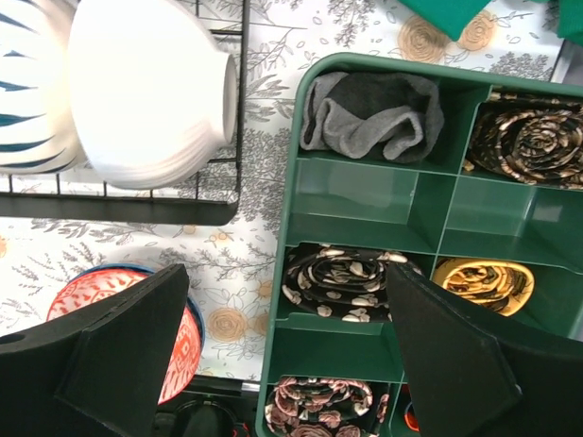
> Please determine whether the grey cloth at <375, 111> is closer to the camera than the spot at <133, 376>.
No.
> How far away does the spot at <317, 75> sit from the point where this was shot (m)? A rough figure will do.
0.22 m.
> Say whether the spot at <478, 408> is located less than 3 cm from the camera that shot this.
No.
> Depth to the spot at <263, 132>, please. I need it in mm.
304 mm.
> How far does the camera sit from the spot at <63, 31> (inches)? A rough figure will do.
8 in.
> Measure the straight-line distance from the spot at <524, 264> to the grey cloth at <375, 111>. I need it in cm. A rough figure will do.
20 cm.
